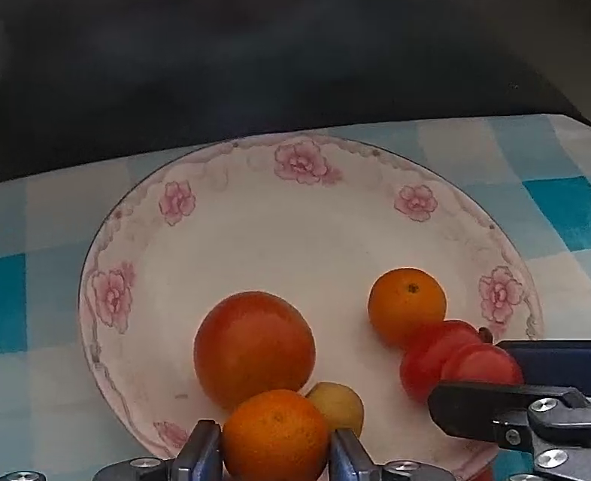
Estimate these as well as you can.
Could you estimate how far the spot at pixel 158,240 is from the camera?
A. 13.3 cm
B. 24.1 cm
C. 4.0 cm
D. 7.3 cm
B
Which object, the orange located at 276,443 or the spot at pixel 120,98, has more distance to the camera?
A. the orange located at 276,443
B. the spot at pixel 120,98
B
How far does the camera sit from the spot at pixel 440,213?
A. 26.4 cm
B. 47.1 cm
A
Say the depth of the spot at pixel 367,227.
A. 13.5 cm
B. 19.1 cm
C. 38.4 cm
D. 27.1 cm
D
